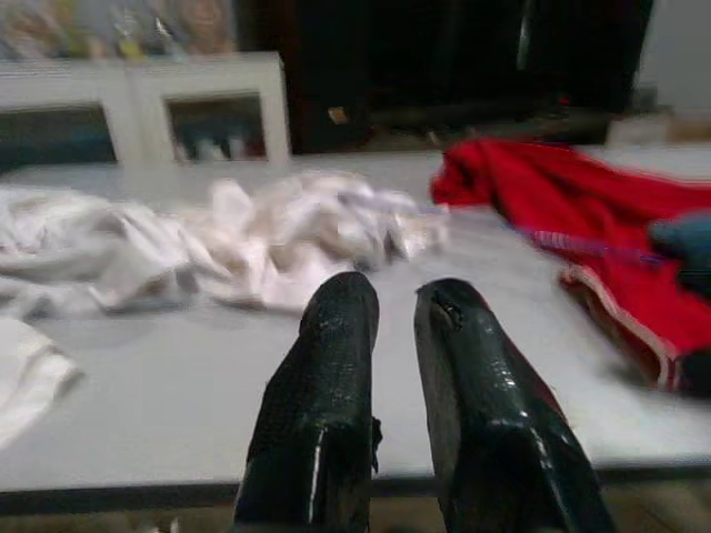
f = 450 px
Please report the distance between the lens and the surface at (313,215).
Answer: 351 mm
How far is the surface at (458,361) from where the picture was taken?
Answer: 68 mm
Kindly provide the distance between the surface at (458,361) and the surface at (243,350).
Answer: 247 mm
What distance is the surface at (171,139) from the camera at?
Answer: 1168 mm
Work out which of the surface at (549,252) and the surface at (510,351) is closer to the camera.
Answer: the surface at (510,351)
Determine whether the surface at (243,350) or the surface at (356,369) is closer to the camera.
Answer: the surface at (356,369)
